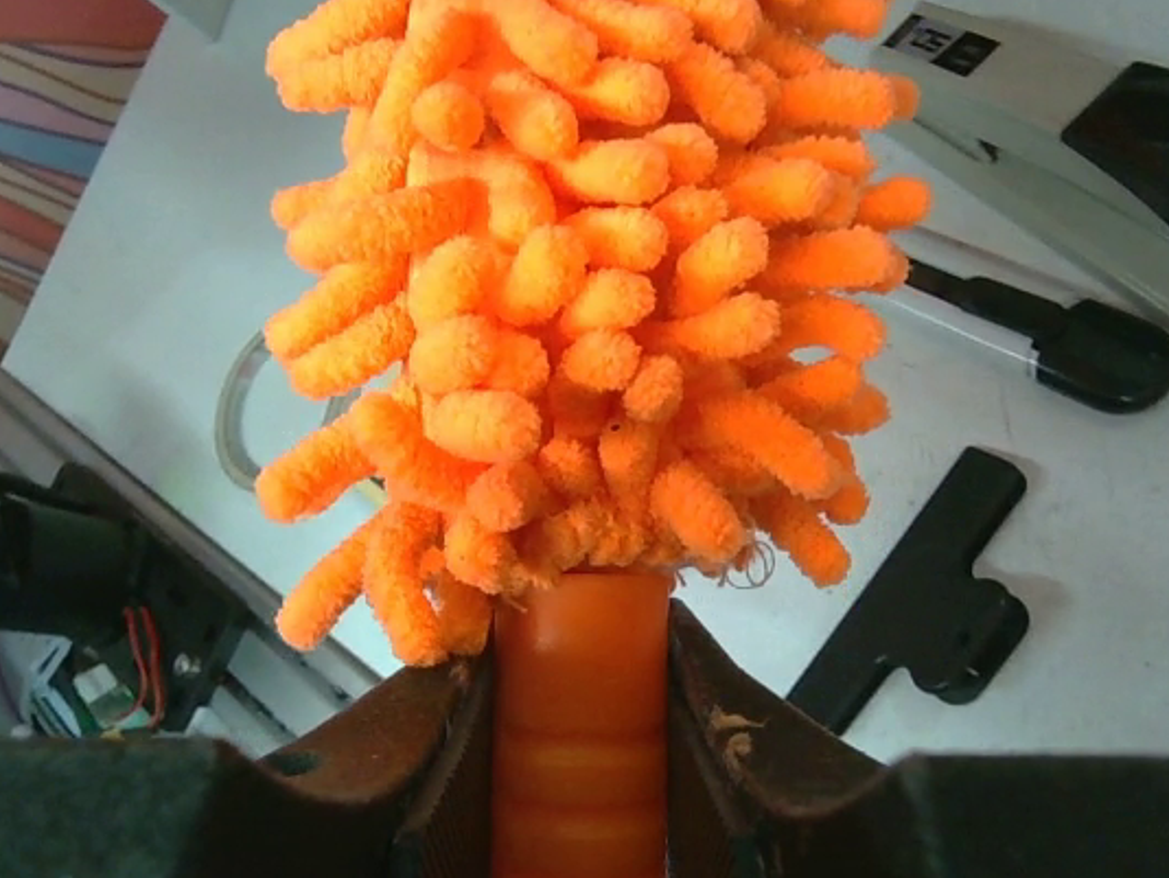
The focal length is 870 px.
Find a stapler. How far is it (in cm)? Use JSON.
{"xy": [1150, 171], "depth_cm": 21.0}
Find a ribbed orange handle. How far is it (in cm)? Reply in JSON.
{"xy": [581, 649], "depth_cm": 10.9}
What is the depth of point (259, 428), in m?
0.440
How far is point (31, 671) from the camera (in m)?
0.490
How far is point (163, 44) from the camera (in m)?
0.591
